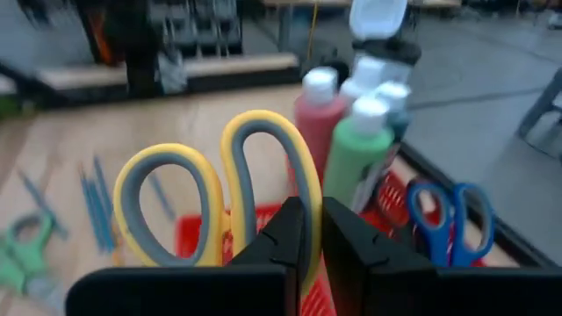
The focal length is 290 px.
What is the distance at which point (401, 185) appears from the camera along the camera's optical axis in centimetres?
30.4

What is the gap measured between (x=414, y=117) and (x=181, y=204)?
240.3 cm

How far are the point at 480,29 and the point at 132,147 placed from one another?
6.275m

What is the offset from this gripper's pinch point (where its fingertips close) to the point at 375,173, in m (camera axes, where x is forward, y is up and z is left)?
(0.141, 0.007, -0.071)

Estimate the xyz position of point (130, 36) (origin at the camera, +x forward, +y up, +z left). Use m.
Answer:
(0.462, 0.203, 0.248)

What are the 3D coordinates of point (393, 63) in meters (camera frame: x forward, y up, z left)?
(1.809, 0.619, -0.712)

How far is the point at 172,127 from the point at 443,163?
6.209 feet

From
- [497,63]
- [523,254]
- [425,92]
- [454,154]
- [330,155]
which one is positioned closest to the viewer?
[330,155]

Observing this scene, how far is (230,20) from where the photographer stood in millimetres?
2005

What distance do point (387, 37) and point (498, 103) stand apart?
1.506 m

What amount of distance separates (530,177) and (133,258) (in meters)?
2.337

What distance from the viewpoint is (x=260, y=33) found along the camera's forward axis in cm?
357.5

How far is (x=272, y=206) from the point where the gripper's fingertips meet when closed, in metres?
0.180

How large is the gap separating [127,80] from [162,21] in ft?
5.318

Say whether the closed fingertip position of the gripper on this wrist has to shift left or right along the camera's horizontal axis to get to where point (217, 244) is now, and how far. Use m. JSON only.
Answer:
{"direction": "left", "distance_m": 0.033}

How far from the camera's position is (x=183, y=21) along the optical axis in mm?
1896

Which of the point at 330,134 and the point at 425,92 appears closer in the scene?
the point at 330,134

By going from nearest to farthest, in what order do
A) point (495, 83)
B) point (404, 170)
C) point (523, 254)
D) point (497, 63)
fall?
1. point (523, 254)
2. point (404, 170)
3. point (495, 83)
4. point (497, 63)

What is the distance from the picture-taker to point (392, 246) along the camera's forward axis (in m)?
0.067

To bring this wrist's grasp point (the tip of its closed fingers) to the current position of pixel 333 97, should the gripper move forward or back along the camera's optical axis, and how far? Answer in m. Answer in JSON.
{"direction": "forward", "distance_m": 0.162}

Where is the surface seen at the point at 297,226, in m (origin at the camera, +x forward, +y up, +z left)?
(0.079, -0.018, -0.004)

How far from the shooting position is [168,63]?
1.938 ft

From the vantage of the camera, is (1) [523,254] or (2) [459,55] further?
(2) [459,55]

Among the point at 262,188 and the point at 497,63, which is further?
the point at 497,63

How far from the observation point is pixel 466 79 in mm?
3111

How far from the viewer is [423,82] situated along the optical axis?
2.970m

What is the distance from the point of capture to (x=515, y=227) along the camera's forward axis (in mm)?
1483
